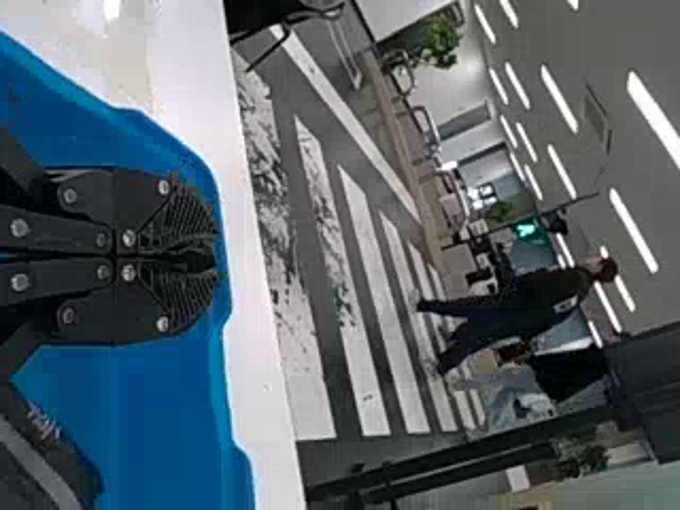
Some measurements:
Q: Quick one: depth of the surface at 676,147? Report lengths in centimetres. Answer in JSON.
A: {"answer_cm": 382.1}
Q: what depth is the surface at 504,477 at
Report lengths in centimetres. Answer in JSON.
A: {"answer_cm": 560.3}
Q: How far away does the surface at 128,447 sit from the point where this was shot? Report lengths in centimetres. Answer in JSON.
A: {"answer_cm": 27.0}
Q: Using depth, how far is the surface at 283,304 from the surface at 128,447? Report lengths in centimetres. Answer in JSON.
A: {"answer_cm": 190.9}
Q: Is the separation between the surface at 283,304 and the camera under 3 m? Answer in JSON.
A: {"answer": true}
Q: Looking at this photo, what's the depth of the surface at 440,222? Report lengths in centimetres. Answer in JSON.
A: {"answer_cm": 757.8}
